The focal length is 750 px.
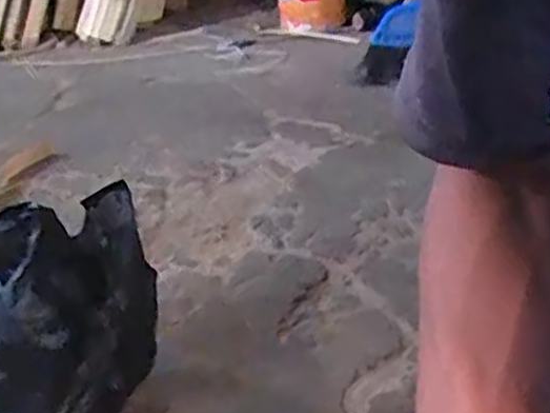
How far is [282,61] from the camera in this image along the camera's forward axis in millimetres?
1472

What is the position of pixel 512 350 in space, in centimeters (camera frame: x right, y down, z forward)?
(11.3, 6.8, 35.9)

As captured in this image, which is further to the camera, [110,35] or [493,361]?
[110,35]

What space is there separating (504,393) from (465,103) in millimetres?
134

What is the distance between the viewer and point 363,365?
2.168 feet

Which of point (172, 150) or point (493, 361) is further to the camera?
point (172, 150)

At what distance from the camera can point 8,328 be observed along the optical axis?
1.764 feet

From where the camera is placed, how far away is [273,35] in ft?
5.288

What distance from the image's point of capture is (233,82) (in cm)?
140.9

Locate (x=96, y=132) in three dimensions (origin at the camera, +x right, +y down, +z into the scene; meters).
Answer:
(-0.296, -0.123, 1.241)

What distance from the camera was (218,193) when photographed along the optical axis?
1.034 metres

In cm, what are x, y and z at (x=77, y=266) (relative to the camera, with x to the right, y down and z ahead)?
(-15.4, 4.6, 58.2)

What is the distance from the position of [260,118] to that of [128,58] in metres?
0.512

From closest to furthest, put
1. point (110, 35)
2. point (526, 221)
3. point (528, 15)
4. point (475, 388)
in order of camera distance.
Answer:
1. point (528, 15)
2. point (475, 388)
3. point (526, 221)
4. point (110, 35)

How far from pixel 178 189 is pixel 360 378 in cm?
47.1

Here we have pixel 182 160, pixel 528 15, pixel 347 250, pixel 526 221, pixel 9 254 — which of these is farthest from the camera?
pixel 182 160

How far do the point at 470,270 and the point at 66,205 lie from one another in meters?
0.793

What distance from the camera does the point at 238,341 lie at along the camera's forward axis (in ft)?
2.347

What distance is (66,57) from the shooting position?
5.426 ft

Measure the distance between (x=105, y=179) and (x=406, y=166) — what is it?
44.4cm

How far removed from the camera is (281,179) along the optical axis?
3.351 ft

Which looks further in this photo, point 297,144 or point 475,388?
point 297,144

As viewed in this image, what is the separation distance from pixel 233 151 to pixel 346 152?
6.82 inches
